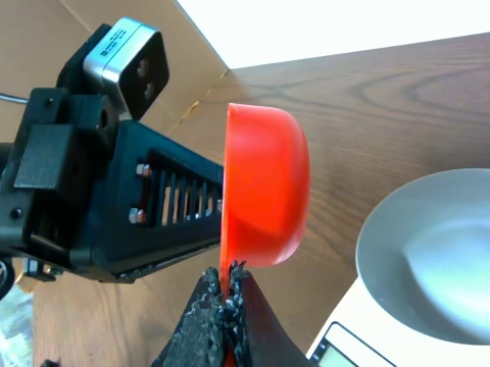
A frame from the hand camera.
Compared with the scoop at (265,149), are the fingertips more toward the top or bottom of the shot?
Bottom
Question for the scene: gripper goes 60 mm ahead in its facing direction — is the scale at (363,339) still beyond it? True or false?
True
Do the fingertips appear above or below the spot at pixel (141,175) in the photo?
Below
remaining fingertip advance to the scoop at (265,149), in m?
0.036 m
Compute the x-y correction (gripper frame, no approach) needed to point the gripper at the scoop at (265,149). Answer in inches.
Right: 0.7 in, then up: 1.3 in
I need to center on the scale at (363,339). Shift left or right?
Right
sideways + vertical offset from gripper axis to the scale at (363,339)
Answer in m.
Right: 0.113 m, then down: 0.146 m
